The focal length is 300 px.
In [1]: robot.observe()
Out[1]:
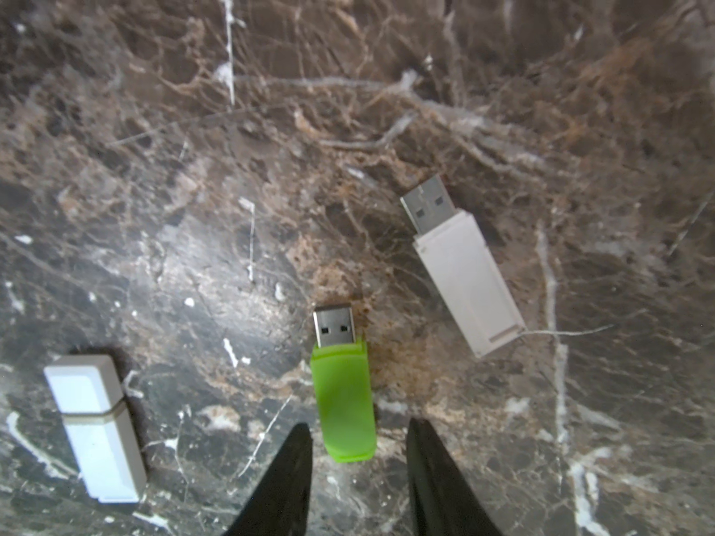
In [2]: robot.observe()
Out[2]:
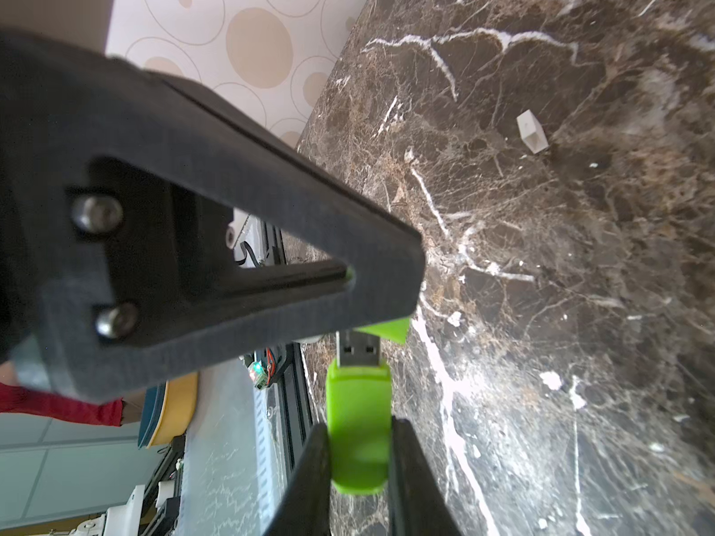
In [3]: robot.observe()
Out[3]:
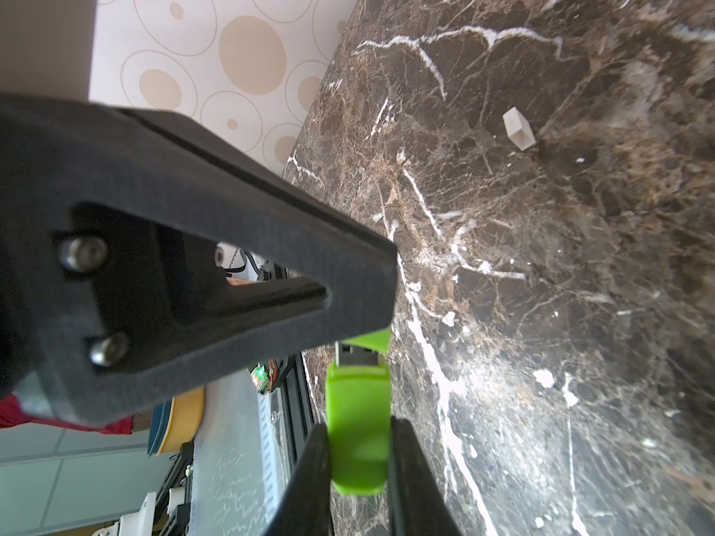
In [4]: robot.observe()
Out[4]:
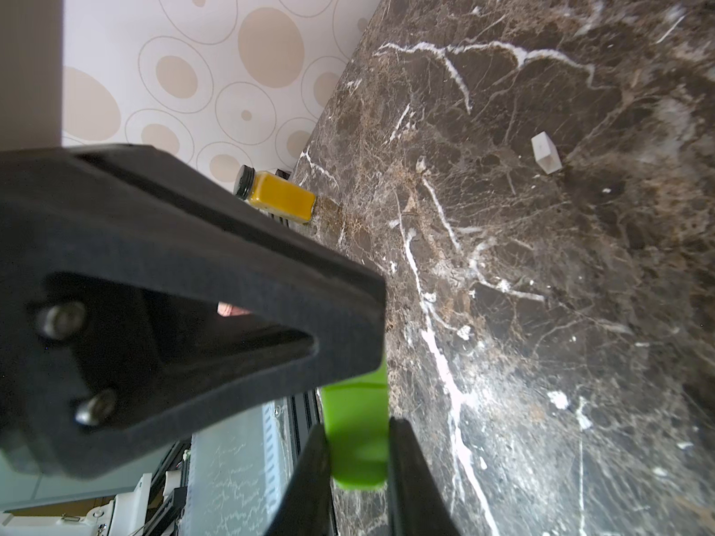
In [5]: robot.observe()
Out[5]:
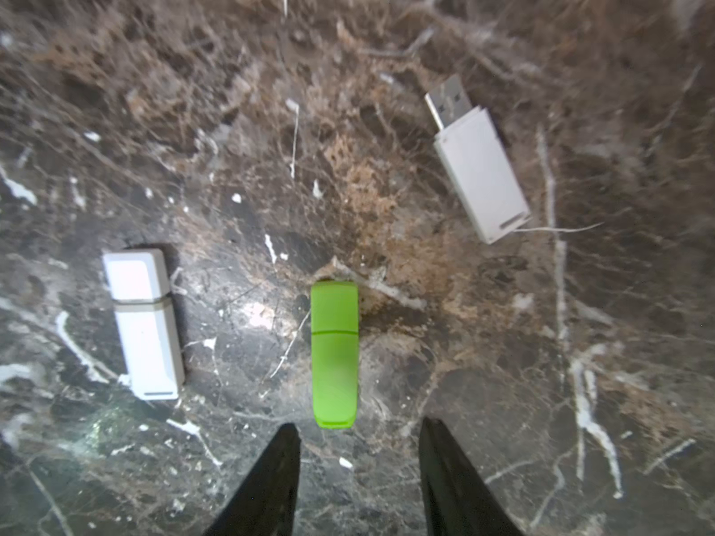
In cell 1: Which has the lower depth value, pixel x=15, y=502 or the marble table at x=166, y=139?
The marble table at x=166, y=139
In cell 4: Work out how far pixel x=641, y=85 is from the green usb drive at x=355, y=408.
Approx. 0.208 m
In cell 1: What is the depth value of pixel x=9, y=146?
Approx. 0.085 m
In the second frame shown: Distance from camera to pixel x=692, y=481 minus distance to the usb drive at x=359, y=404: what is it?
Approx. 0.023 m
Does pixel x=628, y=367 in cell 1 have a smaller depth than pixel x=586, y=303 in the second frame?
Yes
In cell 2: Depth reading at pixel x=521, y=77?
Approx. 0.199 m
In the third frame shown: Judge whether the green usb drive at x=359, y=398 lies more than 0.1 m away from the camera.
No
